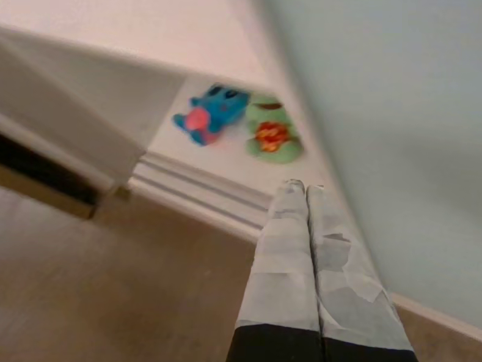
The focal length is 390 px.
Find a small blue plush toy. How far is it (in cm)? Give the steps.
Location: (217, 110)
Opposite edges: (201, 96), (227, 125)
Apparent size = sqrt((227 - 201)^2 + (125 - 96)^2) = 39 px
Real size ≈ 9.3 cm
Distance = focal length * real size / apparent size = 390 * 9.3 / 39 = 93.0 cm
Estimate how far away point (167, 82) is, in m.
1.012
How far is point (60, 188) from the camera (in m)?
1.059
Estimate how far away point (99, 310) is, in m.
1.029
